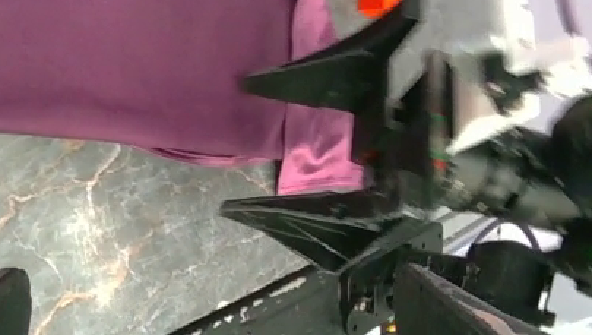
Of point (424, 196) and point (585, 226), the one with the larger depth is point (585, 226).
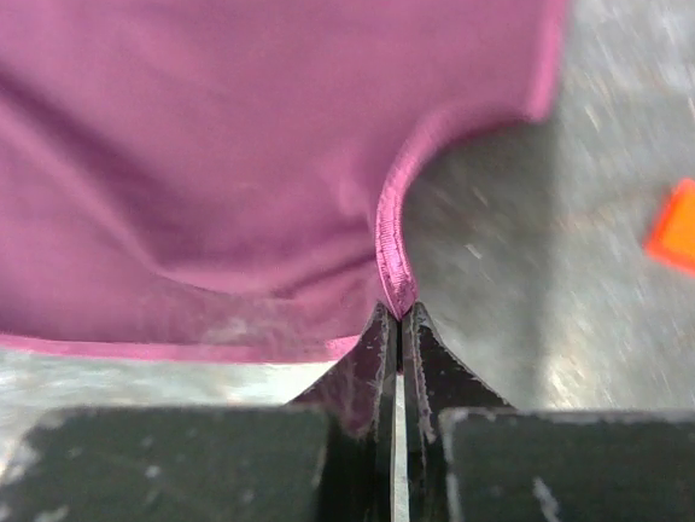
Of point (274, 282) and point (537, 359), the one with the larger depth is point (274, 282).
